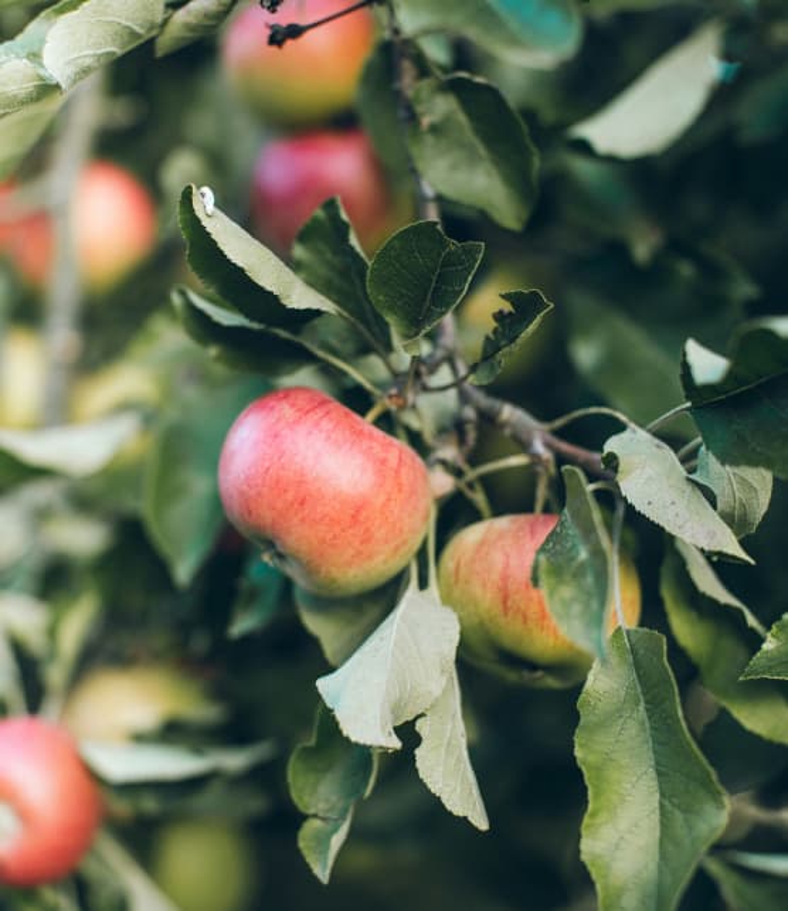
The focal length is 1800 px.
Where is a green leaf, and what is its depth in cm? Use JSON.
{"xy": [190, 478], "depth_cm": 72.2}
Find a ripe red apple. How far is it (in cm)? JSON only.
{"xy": [323, 492], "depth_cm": 57.7}
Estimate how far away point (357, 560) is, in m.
0.586
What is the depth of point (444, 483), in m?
0.625
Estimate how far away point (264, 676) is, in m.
0.795
